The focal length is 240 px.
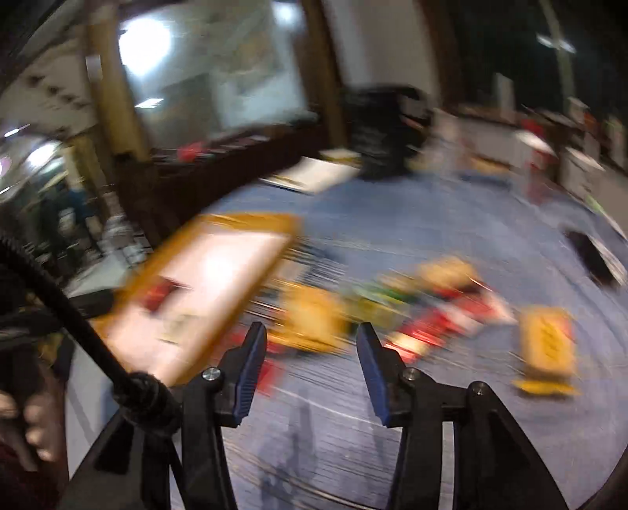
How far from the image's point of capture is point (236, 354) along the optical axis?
88mm

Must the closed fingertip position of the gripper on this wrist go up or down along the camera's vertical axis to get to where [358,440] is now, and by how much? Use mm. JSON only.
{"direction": "down", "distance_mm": 97}

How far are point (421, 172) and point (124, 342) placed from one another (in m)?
0.715

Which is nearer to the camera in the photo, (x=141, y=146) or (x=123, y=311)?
(x=123, y=311)

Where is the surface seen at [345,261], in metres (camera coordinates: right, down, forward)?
(0.047, -0.006, 0.325)

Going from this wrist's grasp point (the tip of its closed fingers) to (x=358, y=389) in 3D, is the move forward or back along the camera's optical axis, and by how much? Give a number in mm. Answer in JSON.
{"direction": "forward", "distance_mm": 53}

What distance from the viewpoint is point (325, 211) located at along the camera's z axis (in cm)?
45.9

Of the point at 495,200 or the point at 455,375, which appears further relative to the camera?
the point at 495,200

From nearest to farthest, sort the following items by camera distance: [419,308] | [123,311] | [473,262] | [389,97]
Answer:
1. [419,308]
2. [473,262]
3. [123,311]
4. [389,97]

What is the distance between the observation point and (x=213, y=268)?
370mm

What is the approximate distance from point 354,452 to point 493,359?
0.148m

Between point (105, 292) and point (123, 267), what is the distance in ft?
10.085

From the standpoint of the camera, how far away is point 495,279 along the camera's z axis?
0.237 m

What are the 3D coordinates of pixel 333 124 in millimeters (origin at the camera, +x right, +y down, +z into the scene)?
(168, -1074, 1613)

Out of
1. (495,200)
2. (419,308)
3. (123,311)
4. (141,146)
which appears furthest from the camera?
(141,146)

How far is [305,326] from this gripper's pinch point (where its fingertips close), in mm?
84

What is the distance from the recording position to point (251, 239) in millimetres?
421

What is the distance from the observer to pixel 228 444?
0.509 feet

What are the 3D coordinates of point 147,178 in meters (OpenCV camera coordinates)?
(-0.929, -0.495, 1.081)

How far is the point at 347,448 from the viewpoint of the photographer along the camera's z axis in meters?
0.143

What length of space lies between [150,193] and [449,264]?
4.696 ft

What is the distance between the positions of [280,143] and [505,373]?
164.6 centimetres

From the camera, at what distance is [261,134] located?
1479mm

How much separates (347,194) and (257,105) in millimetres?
1485

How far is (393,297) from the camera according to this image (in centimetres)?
22.5

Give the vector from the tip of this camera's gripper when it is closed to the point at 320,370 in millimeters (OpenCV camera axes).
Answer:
(8, 58, 75)

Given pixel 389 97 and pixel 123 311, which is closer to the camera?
pixel 123 311
